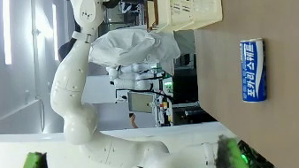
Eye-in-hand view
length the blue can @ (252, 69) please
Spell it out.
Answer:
thirteen centimetres
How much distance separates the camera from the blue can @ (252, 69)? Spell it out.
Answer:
sixty-four centimetres
